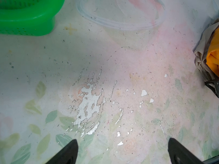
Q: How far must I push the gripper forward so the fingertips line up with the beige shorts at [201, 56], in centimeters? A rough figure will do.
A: Approximately 30 centimeters
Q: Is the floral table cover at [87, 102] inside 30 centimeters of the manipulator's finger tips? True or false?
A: True
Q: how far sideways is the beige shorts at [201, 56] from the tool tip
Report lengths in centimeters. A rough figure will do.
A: Right 30 centimeters
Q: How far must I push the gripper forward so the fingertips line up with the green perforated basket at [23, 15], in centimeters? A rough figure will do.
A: Approximately 6 centimeters
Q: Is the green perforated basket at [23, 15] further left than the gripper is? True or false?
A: True
